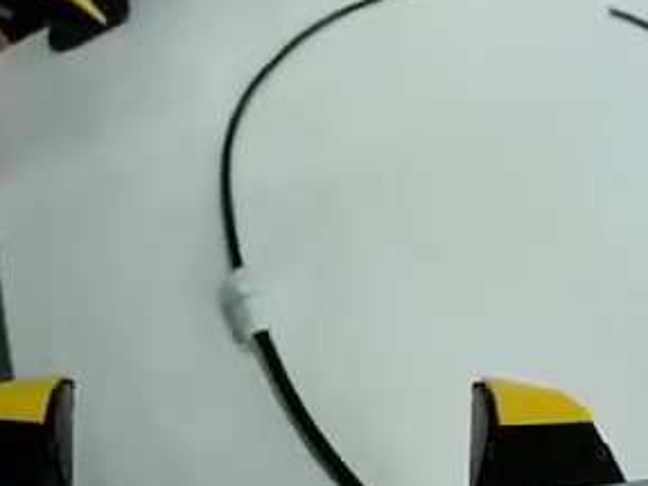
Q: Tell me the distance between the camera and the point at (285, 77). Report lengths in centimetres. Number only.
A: 34.0
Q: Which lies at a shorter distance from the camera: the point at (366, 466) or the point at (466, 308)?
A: point at (366, 466)
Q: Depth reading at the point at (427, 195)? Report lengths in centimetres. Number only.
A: 26.2
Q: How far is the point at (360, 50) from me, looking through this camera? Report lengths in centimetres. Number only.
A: 35.3
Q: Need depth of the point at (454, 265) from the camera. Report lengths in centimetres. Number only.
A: 23.5
